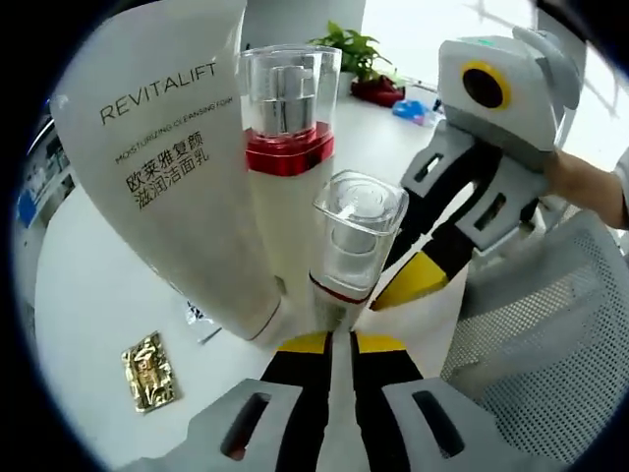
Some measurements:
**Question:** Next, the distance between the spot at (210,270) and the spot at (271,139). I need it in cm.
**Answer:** The Euclidean distance from the spot at (210,270) to the spot at (271,139) measures 5.1 cm.

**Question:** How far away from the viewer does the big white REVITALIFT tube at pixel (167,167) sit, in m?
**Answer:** The range from the camera to the big white REVITALIFT tube at pixel (167,167) is 0.035 m.

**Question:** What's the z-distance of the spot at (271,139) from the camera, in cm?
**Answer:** The range from the camera to the spot at (271,139) is 6.6 cm.

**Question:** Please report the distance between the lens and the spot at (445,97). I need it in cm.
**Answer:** From the viewpoint of this photo, the spot at (445,97) is 8.9 cm away.

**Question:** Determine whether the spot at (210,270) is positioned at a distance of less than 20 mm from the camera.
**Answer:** No.

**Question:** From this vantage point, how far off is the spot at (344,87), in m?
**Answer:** The distance from the camera to the spot at (344,87) is 0.702 m.

